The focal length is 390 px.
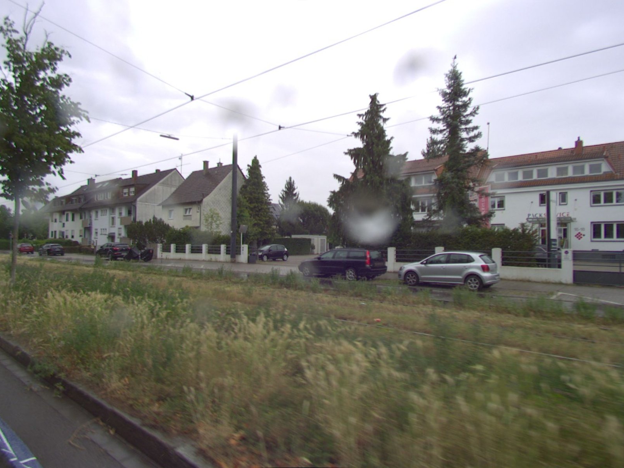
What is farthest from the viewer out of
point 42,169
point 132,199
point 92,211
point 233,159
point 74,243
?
point 74,243

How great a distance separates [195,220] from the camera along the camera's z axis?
4278 centimetres

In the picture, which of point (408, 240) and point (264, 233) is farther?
point (264, 233)

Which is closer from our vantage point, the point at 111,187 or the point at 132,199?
the point at 132,199

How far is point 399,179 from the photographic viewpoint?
22733mm

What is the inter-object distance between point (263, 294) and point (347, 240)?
13.0 m

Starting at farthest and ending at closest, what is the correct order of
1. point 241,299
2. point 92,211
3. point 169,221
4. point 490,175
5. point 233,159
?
point 92,211 → point 169,221 → point 490,175 → point 233,159 → point 241,299

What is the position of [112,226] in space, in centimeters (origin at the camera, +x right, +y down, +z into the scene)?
(-2935, -107, 5674)

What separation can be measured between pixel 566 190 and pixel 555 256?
25618 mm

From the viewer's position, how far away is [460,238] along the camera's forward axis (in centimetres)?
2028

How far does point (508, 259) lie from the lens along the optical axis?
61.5ft

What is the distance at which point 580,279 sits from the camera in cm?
1661

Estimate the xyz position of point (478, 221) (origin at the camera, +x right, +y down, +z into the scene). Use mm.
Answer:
(8842, -625, 20904)

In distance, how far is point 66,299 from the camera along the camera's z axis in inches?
325

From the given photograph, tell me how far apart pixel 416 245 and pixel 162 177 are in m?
45.7

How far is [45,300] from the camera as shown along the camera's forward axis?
672cm

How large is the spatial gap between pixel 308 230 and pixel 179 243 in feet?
126

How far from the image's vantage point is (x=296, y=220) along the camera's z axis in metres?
69.6

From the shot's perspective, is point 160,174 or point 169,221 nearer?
point 169,221

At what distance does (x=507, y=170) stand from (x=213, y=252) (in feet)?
104

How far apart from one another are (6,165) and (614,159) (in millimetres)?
46566

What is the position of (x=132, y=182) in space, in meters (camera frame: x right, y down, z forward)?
(-27.82, -7.72, 59.77)

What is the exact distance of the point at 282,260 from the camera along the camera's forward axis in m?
35.3
